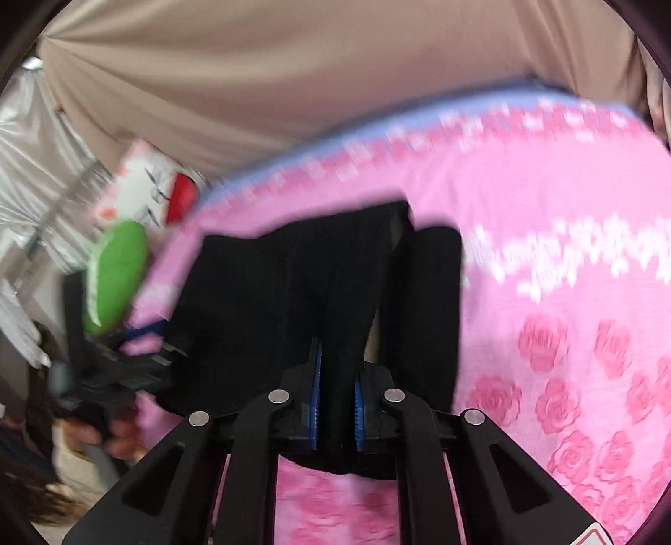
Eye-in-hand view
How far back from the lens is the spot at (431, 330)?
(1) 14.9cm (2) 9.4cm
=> (1)
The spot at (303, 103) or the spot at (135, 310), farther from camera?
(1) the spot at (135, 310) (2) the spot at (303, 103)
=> (1)
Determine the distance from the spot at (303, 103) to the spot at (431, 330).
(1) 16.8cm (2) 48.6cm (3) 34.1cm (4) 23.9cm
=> (2)
